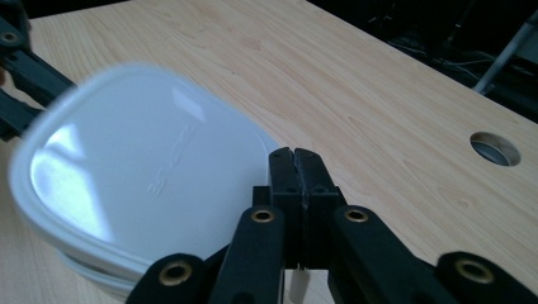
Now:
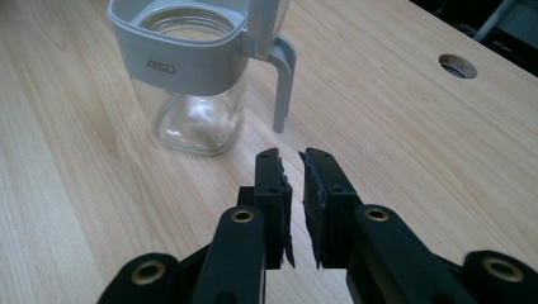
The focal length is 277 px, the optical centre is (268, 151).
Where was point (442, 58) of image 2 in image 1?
[473, 137]
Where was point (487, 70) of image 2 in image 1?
[530, 149]
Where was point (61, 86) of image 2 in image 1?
[26, 229]
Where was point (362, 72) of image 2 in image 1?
[380, 171]
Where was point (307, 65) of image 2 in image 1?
hidden
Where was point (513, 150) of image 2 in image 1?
out of view
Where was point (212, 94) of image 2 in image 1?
out of view
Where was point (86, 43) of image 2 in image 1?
hidden
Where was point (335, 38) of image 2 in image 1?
[346, 125]
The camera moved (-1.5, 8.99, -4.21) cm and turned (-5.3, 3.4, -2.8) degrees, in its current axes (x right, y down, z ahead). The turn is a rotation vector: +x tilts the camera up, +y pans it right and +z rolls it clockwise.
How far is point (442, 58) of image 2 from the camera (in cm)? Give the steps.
Match in image 1: (473, 137)
Lens distortion: small
Corrected for the turn = (473, 137) rotated by (5.3, -3.4, 2.8) degrees = (451, 122)
Parallax in y = 122 − 58 = 64 px
Pixels from centre = 122 − 151 = -29 px
Depth = (focal length × move down − pixels from centre × move ahead) / parallax = (277 × 8.99 − (-29) × (-4.21)) / 64 = (2490.23 − 122.09) / 64 = 2368.14 / 64 = 37.0 cm
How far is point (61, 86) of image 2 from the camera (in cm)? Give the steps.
Match in image 1: (26, 229)
Lens distortion: small
Corrected for the turn = (26, 229) rotated by (5.3, -3.4, 2.8) degrees = (-2, 193)
Parallax in y = 193 − 86 = 107 px
Pixels from centre = 193 − 151 = 42 px
Depth = (focal length × move down − pixels from centre × move ahead) / parallax = (277 × 8.99 − 42 × (-4.21)) / 107 = (2490.23 − (-176.82)) / 107 = 2667.05 / 107 = 24.9 cm
